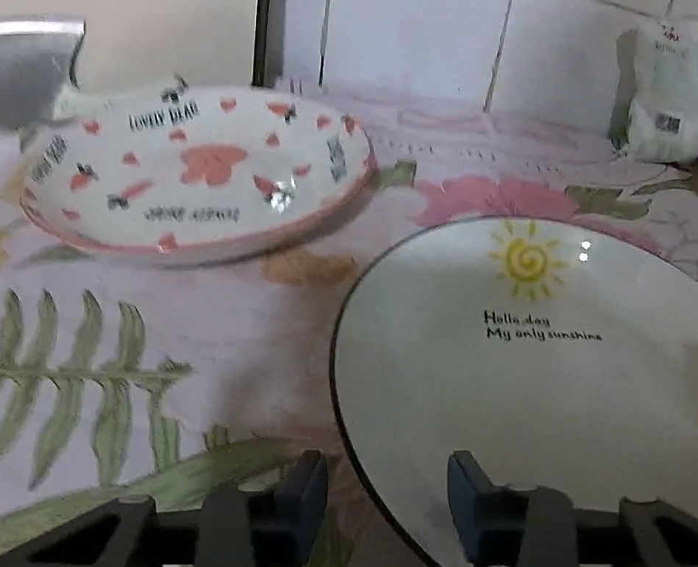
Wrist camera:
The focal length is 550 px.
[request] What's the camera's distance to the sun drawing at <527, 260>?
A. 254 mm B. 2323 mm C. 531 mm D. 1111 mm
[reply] A. 254 mm
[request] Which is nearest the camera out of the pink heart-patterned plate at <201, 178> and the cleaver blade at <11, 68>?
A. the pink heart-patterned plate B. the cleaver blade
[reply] A. the pink heart-patterned plate
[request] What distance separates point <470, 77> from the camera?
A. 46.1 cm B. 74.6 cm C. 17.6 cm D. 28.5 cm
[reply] A. 46.1 cm
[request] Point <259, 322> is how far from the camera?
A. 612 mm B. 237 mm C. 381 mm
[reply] B. 237 mm
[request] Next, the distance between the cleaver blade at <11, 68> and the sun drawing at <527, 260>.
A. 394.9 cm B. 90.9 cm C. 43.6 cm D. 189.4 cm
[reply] C. 43.6 cm
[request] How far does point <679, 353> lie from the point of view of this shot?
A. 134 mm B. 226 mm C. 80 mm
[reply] B. 226 mm
